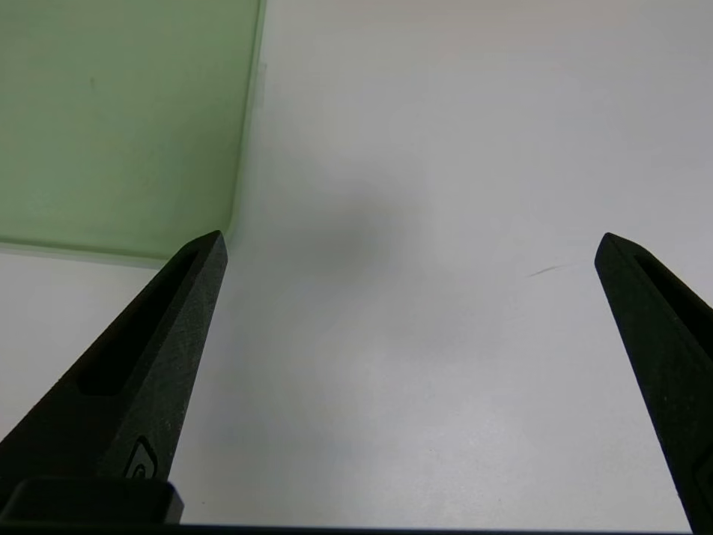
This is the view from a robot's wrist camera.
how far away is the large green tray seen at (55, 118) from the camera in this shot
[A] 176 mm
[B] 319 mm
Answer:
B
Tell me the distance between the camera and the spot at pixel (232, 418).
[A] 569 mm
[B] 1064 mm
[C] 304 mm
Answer:
C
How far back from the lens is the spot at pixel (425, 448)?
[A] 303 mm
[B] 203 mm
[C] 450 mm
[D] 137 mm
Answer:
A
I need to know which is nearer the camera, the spot at pixel (275, 443) or the spot at pixel (71, 384).
[A] the spot at pixel (275, 443)
[B] the spot at pixel (71, 384)
Answer:
B
If you measured straight from the spot at pixel (592, 226) to the large green tray seen at (55, 118) with a ruler, what would you get?
[A] 174 mm
[B] 358 mm
[C] 84 mm
Answer:
B
What's the depth of the spot at pixel (643, 466) in this frame?
[A] 302 mm
[B] 561 mm
Answer:
A
The spot at pixel (275, 443) is how far from the spot at pixel (425, 448)?
[A] 390 mm
[B] 191 mm
[C] 46 mm
[D] 94 mm
Answer:
D
